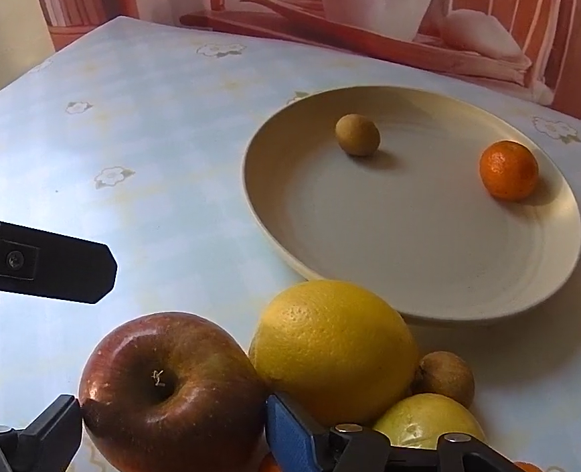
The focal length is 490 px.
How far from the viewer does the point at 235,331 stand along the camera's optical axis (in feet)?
0.76

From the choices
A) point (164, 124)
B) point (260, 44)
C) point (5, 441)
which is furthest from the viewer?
point (260, 44)

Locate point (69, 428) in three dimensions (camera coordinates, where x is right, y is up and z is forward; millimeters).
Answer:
(-54, -48, 110)

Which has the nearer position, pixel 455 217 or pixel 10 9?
pixel 455 217

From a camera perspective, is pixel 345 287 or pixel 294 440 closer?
pixel 294 440

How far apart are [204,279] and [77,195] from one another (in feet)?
0.38

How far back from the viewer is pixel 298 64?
0.43 metres

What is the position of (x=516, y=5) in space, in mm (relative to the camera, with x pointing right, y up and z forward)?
(247, 239, 446)

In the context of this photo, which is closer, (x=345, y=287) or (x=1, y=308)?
(x=345, y=287)

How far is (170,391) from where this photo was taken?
0.418 ft

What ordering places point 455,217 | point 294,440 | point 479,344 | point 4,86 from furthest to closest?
point 4,86, point 455,217, point 479,344, point 294,440

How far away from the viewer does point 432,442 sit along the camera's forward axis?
0.15 m

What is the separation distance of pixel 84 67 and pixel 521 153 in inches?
15.63

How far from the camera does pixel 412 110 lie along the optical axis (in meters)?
0.34

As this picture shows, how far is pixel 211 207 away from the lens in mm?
292

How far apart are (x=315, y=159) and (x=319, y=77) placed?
13.2 centimetres

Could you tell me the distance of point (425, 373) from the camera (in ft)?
0.61

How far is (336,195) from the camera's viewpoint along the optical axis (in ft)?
0.96

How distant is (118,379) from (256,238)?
157mm

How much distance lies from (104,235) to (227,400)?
7.21 inches

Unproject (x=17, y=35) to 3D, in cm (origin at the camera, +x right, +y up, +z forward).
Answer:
(-51.6, 42.1, 83.7)

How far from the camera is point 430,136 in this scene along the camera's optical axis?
331mm

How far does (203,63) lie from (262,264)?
0.828ft
